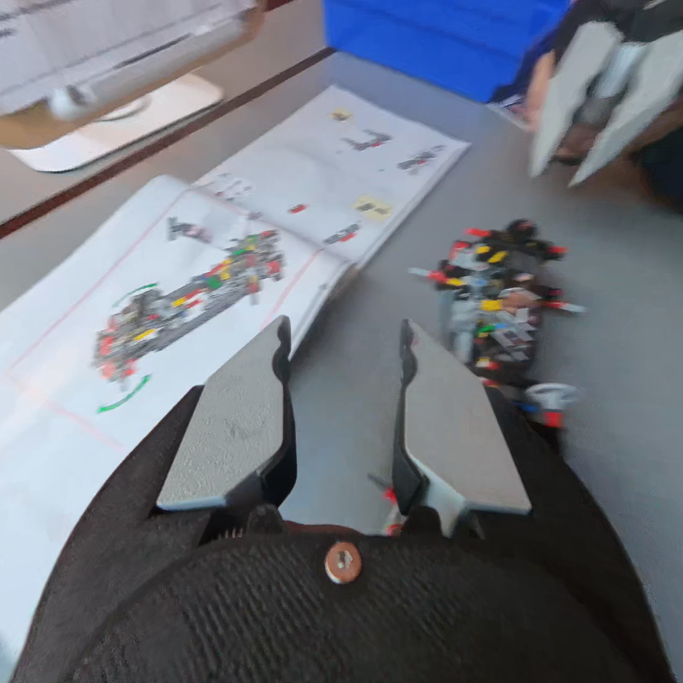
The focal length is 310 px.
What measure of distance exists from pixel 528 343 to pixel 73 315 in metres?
0.304

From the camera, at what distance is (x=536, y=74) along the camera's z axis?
25.4 cm

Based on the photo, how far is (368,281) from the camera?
10.25 inches

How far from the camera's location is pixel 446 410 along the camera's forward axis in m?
0.083

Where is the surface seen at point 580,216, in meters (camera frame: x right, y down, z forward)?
(0.243, -0.126, 0.310)

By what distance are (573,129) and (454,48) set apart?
238 mm

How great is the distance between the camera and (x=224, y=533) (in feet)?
0.207

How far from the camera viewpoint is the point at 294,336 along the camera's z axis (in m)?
0.204

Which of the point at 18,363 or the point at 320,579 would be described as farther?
the point at 18,363

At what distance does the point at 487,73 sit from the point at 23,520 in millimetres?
596

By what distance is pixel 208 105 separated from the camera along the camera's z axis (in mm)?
384

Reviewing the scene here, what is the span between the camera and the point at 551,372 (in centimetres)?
22.7

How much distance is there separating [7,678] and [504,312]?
0.310 m

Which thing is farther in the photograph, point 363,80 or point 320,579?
point 363,80

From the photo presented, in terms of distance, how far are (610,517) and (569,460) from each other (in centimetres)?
3.6

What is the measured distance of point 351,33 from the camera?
1.453 ft

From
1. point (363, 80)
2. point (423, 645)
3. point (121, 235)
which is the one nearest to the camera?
point (423, 645)

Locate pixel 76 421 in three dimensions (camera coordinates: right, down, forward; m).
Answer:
(-0.160, 0.049, 0.186)

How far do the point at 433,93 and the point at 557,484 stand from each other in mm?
510

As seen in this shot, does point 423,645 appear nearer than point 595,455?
Yes

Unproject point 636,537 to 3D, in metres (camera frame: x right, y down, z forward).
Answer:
(0.177, 0.118, 0.177)

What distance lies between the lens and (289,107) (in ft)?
1.275

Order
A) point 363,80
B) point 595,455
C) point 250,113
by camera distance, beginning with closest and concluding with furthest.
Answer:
point 595,455, point 250,113, point 363,80
